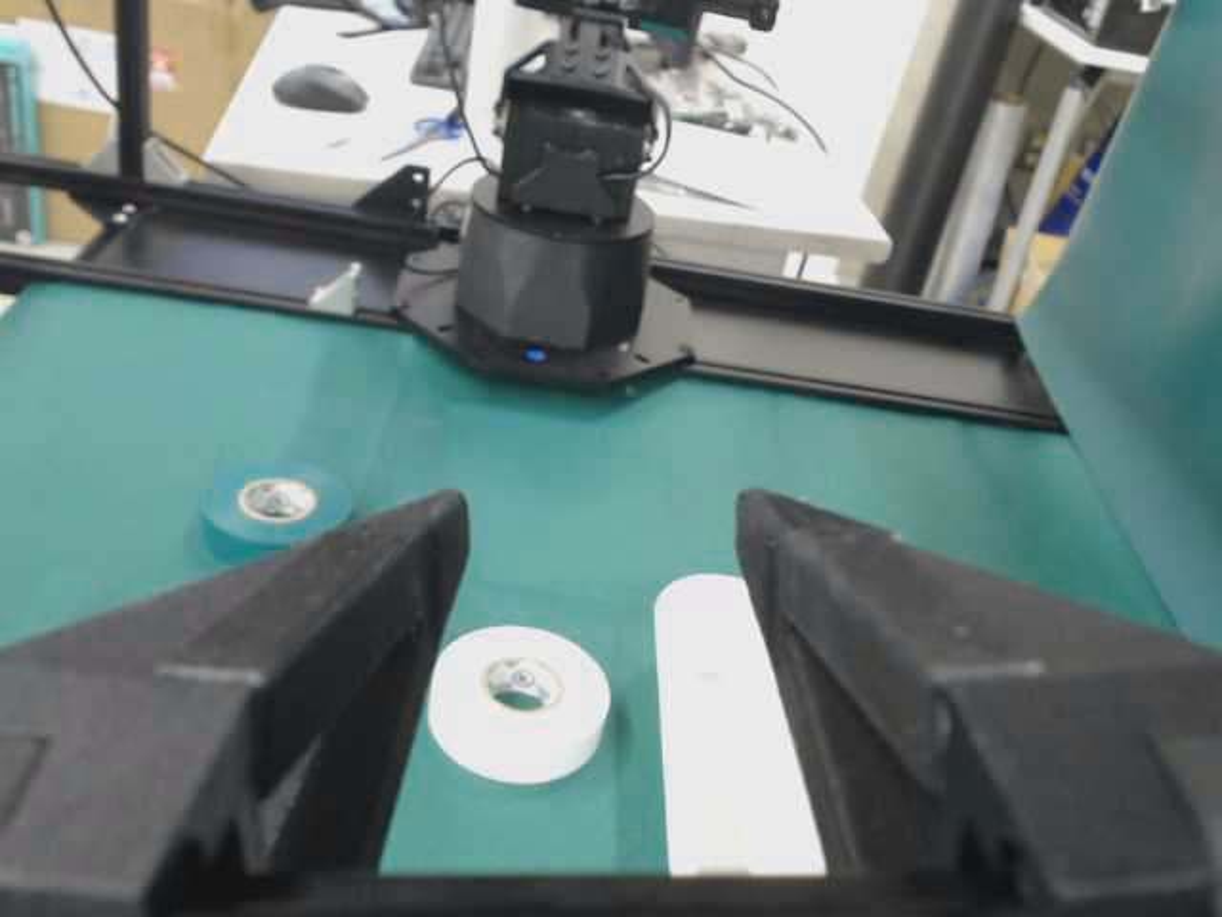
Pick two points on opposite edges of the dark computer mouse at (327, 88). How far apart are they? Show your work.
Actual span ~ 9.8 cm
Endpoints: (274, 82), (367, 94)
Span in the image = sqrt((367 - 274)**2 + (94 - 82)**2) = 94 px
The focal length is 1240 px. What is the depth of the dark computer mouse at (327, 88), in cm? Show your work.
Depth = focal length * actual span / span in the image = 1240 * 9.8 / 94 = 129.3 cm
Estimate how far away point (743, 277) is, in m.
0.984
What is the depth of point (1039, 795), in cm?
7.8
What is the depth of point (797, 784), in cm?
53.0
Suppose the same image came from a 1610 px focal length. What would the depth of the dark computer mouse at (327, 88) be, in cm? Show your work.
Depth = focal length * actual span / span in the image = 1610 * 9.8 / 94 = 167.9 cm
